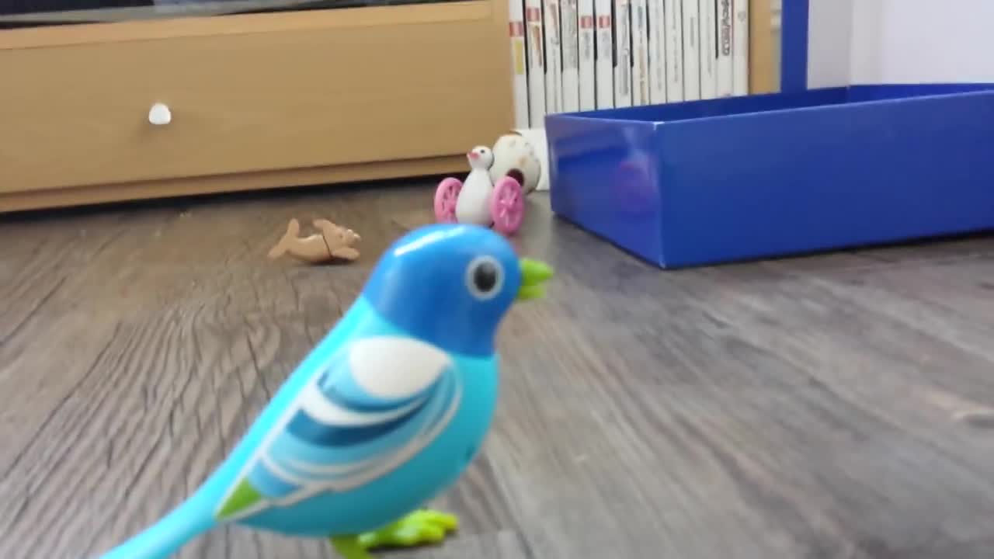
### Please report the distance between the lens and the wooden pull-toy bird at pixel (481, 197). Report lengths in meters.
0.899 meters

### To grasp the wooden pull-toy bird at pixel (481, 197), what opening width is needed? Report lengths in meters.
0.055 meters

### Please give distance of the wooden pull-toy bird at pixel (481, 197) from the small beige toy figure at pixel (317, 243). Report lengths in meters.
0.127 meters

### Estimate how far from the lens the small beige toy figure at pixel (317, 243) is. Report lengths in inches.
32.2 inches

